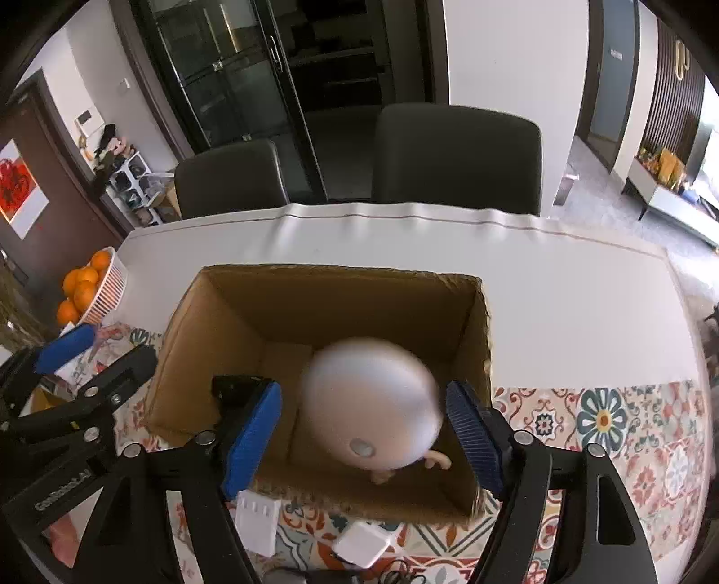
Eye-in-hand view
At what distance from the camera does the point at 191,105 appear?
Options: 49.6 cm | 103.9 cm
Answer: 103.9 cm
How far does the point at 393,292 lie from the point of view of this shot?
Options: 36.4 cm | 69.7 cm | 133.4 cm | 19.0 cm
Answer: 19.0 cm
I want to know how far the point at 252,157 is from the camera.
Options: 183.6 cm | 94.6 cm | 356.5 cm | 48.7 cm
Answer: 48.7 cm
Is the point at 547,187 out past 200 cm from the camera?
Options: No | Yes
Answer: No
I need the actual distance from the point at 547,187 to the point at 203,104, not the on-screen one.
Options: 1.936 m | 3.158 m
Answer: 1.936 m
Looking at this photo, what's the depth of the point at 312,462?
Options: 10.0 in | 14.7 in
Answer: 10.0 in
